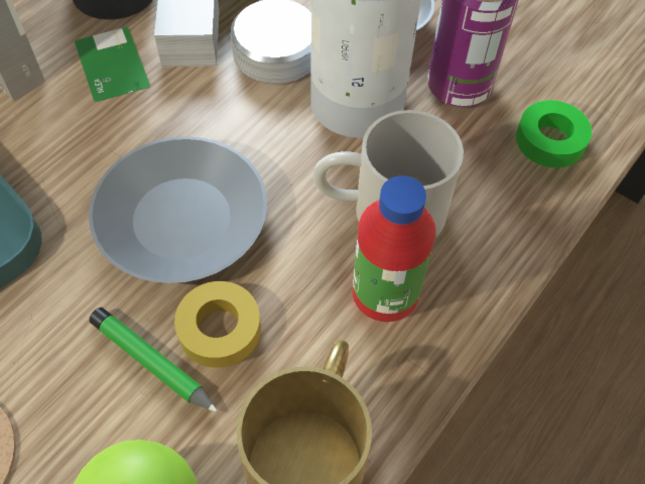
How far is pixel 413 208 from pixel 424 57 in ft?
0.996

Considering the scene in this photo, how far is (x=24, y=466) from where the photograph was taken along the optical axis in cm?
53.3

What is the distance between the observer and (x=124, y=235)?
624mm

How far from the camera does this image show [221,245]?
62.3 cm

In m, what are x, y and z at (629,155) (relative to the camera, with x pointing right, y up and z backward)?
(0.276, 0.077, -0.687)

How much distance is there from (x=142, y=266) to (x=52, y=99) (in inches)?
8.56

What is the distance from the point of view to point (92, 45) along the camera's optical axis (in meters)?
0.748

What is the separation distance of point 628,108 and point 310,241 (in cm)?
33.2

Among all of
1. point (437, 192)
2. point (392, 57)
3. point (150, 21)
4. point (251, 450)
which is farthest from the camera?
point (150, 21)

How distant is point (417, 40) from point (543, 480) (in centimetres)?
80.0

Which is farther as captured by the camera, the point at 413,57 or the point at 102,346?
the point at 413,57

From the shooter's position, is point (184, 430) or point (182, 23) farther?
point (182, 23)

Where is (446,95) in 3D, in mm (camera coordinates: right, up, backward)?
(114, 134, -700)

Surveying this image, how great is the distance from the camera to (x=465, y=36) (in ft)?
2.089

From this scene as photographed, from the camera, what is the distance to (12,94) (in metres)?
0.703

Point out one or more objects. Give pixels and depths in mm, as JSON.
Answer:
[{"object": "bottle", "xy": [393, 251], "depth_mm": 514}, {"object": "block", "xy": [186, 32], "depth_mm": 703}]

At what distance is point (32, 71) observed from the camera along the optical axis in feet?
2.307

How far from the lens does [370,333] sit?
591mm
